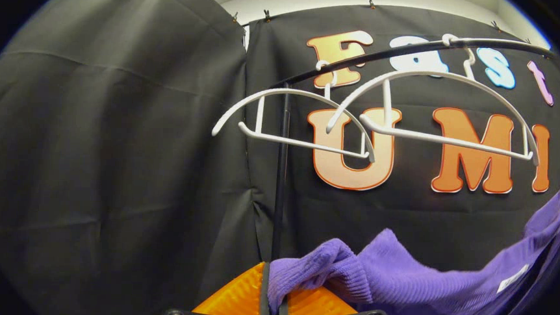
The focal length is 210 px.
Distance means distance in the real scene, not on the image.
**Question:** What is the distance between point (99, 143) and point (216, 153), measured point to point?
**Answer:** Somewhere around 42.7 cm.

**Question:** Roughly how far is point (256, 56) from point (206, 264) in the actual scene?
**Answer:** That's roughly 105.0 cm.

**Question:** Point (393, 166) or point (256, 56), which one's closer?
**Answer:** point (393, 166)

